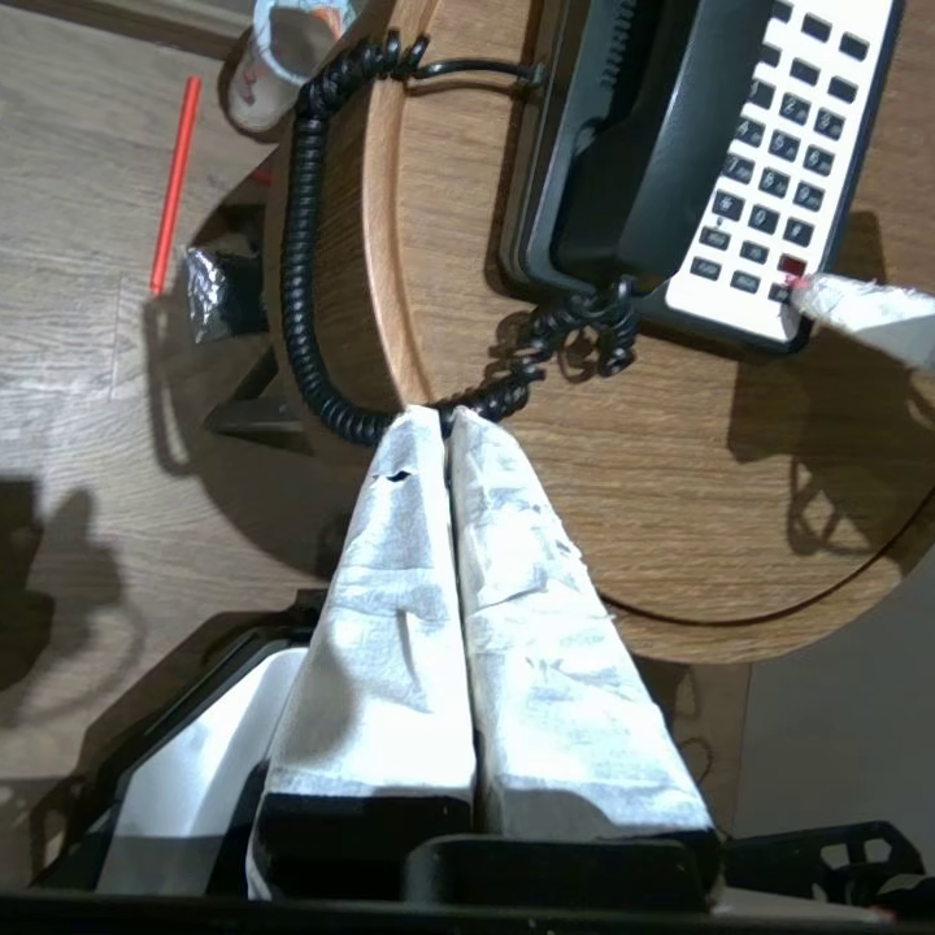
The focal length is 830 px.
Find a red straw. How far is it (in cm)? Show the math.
Position in the image: (191, 88)
Opposite edges: (154, 293), (195, 77)
Size in the image = √((195 - 154)² + (293 - 77)²) = 220 px
True size ≈ 23.8 cm
Distance = focal length · true size / size in the image = 830 · 23.8 / 220 = 89.8 cm
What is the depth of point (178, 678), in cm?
90.1
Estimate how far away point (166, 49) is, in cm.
87.7
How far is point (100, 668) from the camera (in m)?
0.872
